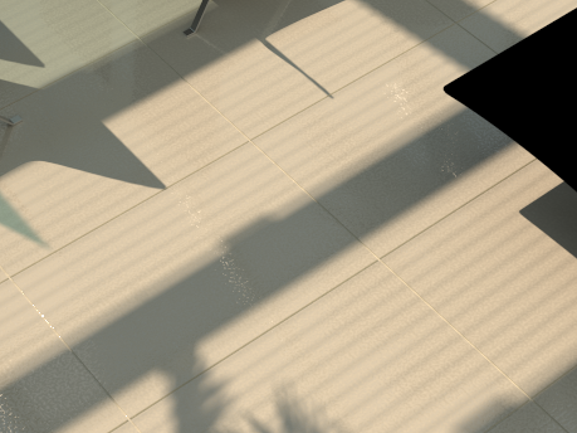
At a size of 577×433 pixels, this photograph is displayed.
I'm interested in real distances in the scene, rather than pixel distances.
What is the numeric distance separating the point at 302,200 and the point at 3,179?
3.98ft

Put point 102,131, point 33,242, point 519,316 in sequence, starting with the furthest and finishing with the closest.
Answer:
point 102,131, point 33,242, point 519,316

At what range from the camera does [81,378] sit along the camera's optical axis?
3894 millimetres

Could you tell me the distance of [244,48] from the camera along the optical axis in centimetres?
505

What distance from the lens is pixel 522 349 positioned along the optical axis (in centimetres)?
389

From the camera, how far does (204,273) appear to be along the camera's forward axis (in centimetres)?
420

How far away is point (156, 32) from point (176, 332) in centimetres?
167

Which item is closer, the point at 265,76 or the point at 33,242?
the point at 33,242

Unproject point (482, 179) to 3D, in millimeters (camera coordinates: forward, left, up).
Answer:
(4463, -770, 141)

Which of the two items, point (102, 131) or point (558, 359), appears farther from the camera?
point (102, 131)

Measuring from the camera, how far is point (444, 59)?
495 centimetres

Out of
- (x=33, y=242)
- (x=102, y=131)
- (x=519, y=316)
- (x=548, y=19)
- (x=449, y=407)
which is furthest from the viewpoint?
(x=548, y=19)

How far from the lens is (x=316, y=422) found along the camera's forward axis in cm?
372

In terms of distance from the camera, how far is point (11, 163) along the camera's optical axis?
4.64 metres

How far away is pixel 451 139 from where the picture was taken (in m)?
4.62

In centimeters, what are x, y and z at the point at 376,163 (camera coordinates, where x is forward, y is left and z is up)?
(455, -36, 21)

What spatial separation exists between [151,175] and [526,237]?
1509mm

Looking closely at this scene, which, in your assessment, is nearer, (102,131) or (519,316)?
(519,316)

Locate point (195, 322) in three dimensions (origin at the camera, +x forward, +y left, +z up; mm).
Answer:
(4041, 341, -387)

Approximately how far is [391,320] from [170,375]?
83 centimetres

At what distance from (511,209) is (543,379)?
80 centimetres

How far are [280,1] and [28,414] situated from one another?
2.35 metres

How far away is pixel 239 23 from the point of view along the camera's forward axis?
5167mm
